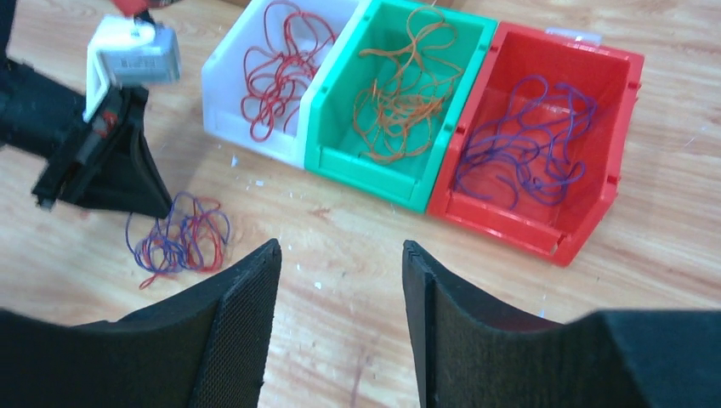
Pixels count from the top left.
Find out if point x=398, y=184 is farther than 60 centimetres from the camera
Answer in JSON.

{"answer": false}

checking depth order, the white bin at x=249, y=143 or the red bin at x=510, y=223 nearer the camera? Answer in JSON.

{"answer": "red bin"}

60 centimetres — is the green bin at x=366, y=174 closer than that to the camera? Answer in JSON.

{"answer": true}

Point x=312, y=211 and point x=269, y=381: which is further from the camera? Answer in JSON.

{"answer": "point x=312, y=211"}

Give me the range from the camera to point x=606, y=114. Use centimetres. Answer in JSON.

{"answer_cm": 30.4}

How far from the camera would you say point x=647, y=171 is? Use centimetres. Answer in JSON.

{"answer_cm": 33.8}

